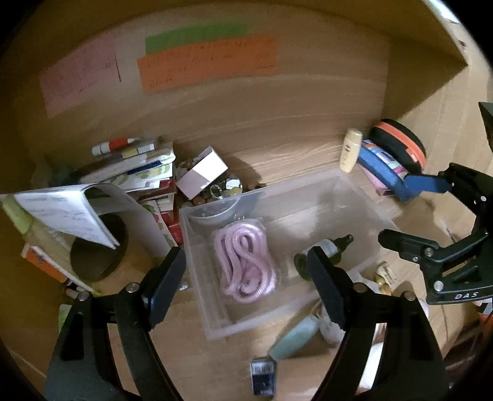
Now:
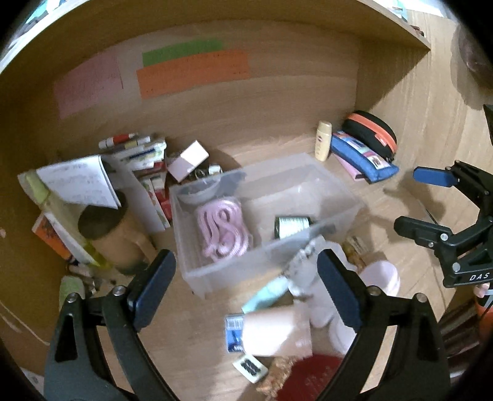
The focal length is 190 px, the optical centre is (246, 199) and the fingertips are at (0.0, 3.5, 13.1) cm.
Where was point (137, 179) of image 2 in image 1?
[138, 203]
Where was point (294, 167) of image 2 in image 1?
[320, 181]
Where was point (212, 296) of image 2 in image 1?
[233, 338]
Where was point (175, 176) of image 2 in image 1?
[186, 193]
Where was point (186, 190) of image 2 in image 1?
[200, 211]
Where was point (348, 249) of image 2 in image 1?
[379, 281]
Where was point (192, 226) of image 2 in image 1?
[207, 253]
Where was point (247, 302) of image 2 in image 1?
[274, 344]
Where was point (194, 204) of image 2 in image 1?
[209, 225]
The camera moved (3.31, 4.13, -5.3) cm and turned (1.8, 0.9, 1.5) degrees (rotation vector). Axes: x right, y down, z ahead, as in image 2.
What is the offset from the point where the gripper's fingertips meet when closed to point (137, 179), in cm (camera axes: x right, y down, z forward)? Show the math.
Same point in image 1: (138, 203)
Lens distortion: too large to triangulate
Depth by eye ≈ 23.5 cm
Right of the camera ≈ -15.4 cm
Down from the camera ≈ -2.8 cm
From the fingertips = (right, down, depth) - fingertips = (-15.4, -2.8, 23.5) - (0.0, 3.5, 13.1) = (-15.4, -6.3, 10.4) cm
Is that point where the fingertips would close? no
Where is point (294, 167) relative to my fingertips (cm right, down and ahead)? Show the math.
Same point in image 1: (320, 181)
Lens distortion: too large to triangulate
Depth by eye ≈ 35.5 cm
Right of the camera ≈ 9.2 cm
Down from the camera ≈ -6.2 cm
From the fingertips = (right, down, depth) - fingertips = (9.2, -6.2, 35.5) - (0.0, 3.5, 13.1) = (9.2, -9.7, 22.4) cm
Is that point where the fingertips would close? no
